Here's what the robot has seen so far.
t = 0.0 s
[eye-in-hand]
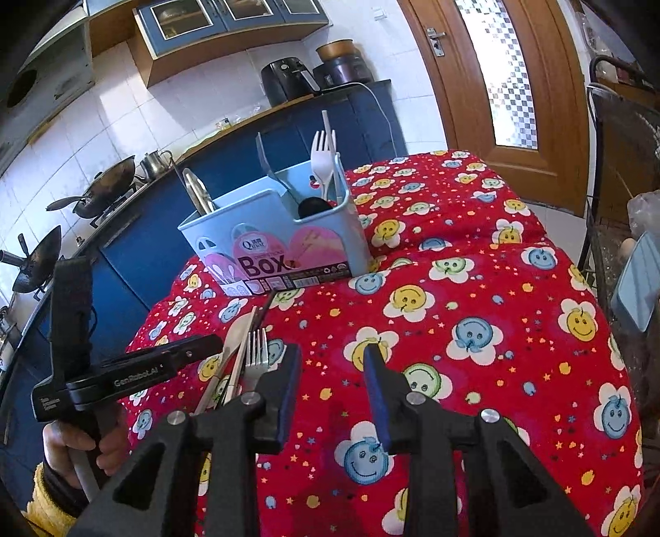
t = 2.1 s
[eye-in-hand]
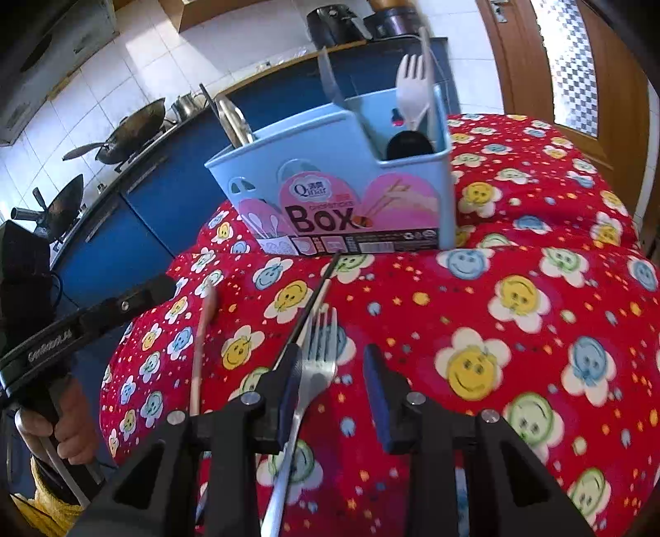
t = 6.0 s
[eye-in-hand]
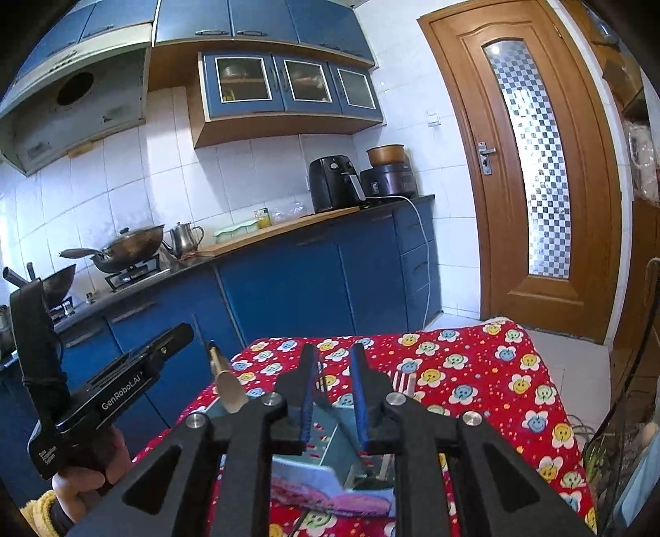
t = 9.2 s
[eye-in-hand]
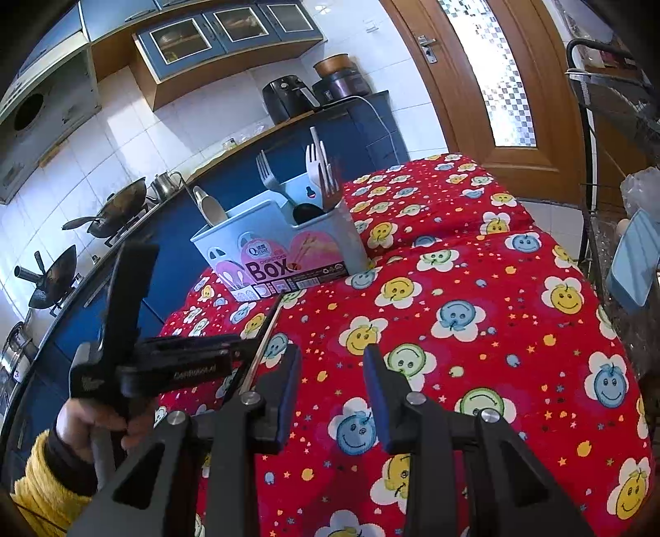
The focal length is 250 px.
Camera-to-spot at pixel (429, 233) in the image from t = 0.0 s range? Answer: roughly 25.4 cm
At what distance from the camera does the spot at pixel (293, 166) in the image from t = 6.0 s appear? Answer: roughly 135.0 cm
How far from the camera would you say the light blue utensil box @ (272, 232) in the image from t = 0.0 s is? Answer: roughly 22.2 cm
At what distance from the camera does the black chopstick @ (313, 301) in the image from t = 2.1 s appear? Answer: roughly 17.9 cm
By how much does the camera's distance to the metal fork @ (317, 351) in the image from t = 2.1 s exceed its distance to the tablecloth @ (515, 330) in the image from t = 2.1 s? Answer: roughly 4.5 cm
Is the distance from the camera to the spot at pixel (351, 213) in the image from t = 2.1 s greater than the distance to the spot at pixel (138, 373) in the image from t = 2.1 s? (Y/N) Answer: N
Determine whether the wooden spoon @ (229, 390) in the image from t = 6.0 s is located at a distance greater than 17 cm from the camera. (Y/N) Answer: Y
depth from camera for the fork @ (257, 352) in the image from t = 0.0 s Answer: roughly 21.0 cm
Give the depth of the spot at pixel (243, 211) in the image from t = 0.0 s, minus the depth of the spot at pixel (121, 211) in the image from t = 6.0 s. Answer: -60.9 cm
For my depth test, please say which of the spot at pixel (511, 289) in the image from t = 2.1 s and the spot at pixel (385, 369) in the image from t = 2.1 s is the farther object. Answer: the spot at pixel (511, 289) in the image from t = 2.1 s
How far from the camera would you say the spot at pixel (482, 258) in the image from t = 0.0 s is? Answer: roughly 19.1 cm
